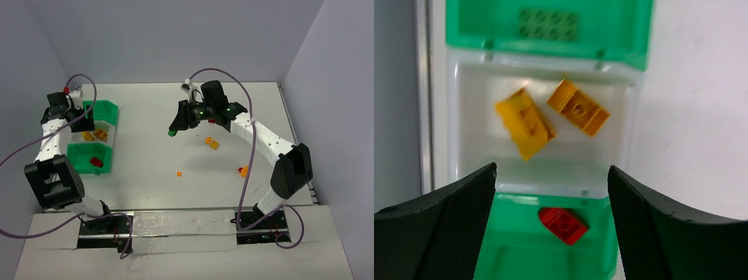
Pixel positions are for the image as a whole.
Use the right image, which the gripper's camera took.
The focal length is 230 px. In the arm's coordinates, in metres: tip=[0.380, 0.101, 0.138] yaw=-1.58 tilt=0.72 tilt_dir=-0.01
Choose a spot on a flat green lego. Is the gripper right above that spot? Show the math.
Flat green lego: pixel (548, 24)
Spot straight below the gripper: (556, 139)
Offset right in the picture ≈ -0.008 m
Offset up in the picture ≈ 0.123 m
Picture right, in the arm's axes = (cos(yaw), sin(yaw)) = (cos(-1.58), sin(-1.58)) = (-0.009, -1.000)
Picture up, in the arm's axes = (-sin(yaw), cos(yaw)) = (1.000, -0.009)
Move = offset right · picture right + offset up · picture up = -0.008 · (-0.009, -1.000) + 0.123 · (1.000, -0.009) = (0.123, 0.007) m
Goal = tip + move = (0.380, 0.101) + (0.123, 0.007) = (0.503, 0.108) m
Distance to move = √(0.123² + 0.007²) = 0.123 m
Lined up (within 0.02 m)? 0.123 ≥ 0.02, so no
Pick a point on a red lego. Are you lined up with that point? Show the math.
Red lego: pixel (564, 224)
Spot straight below the gripper: (556, 139)
Offset right in the picture ≈ 0.010 m
Offset up in the picture ≈ -0.101 m
Picture right, in the arm's axes = (cos(yaw), sin(yaw)) = (cos(-1.58), sin(-1.58)) = (-0.009, -1.000)
Picture up, in the arm's axes = (-sin(yaw), cos(yaw)) = (1.000, -0.009)
Move = offset right · picture right + offset up · picture up = 0.010 · (-0.009, -1.000) + (-0.101) · (1.000, -0.009) = (-0.101, -0.009) m
Goal = tip + move = (0.380, 0.101) + (-0.101, -0.009) = (0.279, 0.092) m
Distance to move = √((-0.101)² + (-0.009)²) = 0.101 m
Lined up (within 0.02 m)? 0.101 ≥ 0.02, so no
